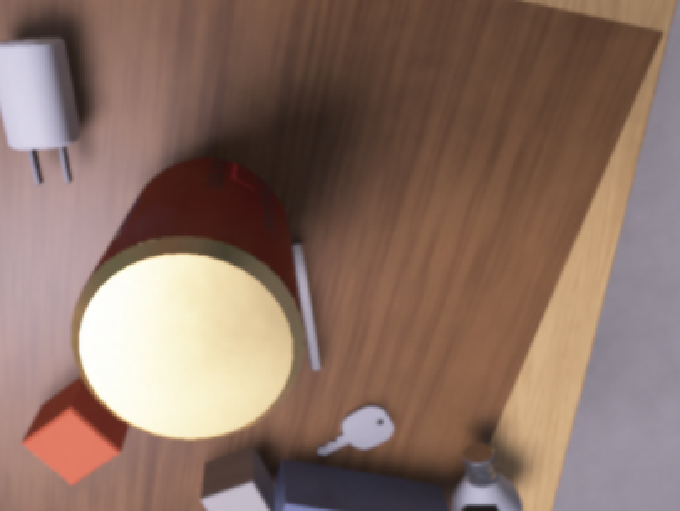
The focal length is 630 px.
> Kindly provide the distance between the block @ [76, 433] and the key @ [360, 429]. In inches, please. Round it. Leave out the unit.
6
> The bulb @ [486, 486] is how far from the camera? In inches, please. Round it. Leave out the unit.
13
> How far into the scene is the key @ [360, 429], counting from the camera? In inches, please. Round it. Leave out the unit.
13
